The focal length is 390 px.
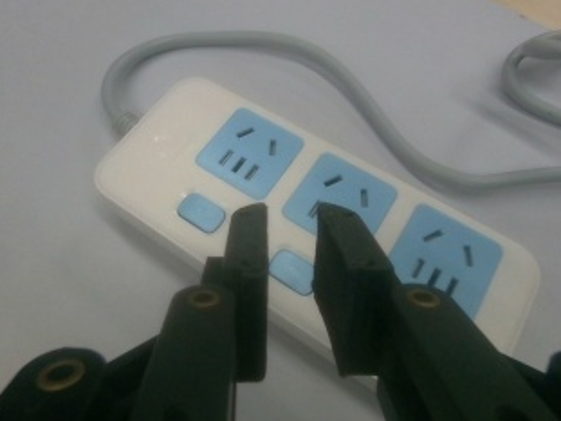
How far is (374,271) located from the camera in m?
0.075

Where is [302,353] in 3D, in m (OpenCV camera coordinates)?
(0.008, 0.057, 0.158)

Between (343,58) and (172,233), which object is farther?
(343,58)

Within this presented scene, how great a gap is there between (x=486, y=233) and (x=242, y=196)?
0.092m

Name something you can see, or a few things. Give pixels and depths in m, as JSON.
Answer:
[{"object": "blue switch", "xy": [293, 270], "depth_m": 0.142}]

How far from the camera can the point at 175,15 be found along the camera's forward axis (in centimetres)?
23.5

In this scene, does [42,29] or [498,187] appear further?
[42,29]

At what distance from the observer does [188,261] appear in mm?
156

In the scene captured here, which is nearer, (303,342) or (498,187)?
(303,342)

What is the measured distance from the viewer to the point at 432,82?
218 mm

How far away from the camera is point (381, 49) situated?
22.7 centimetres

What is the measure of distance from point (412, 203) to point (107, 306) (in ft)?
0.433

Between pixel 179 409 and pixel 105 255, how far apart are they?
0.140 m

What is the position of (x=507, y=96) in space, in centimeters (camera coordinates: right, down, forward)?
(12.1, -6.1, 21.5)

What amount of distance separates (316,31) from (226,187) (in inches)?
5.10

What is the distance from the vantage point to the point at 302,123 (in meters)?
0.204

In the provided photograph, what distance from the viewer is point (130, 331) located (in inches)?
6.24

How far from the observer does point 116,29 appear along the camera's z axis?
0.751ft
